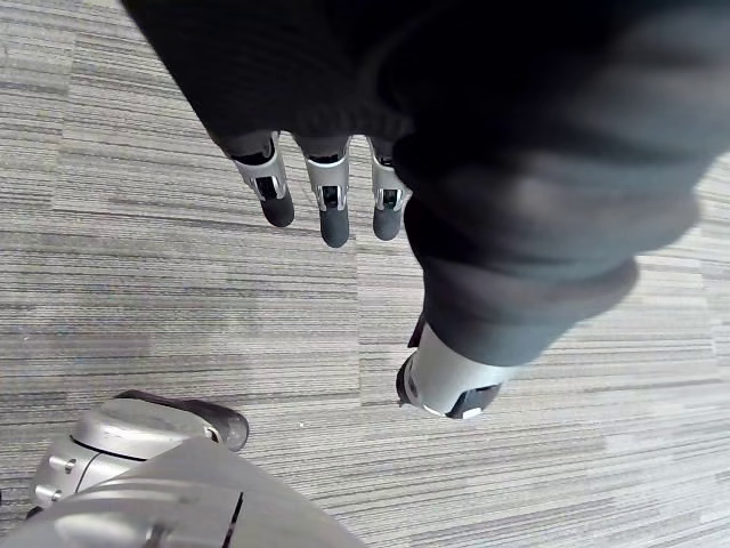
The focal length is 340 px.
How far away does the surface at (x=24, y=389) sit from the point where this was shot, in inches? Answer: 16.7in
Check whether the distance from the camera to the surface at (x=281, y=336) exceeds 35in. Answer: No
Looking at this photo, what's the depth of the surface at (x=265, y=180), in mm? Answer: 146mm
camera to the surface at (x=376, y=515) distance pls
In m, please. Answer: 0.547m
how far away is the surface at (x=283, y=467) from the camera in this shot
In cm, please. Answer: 51.1cm
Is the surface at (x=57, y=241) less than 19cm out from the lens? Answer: No
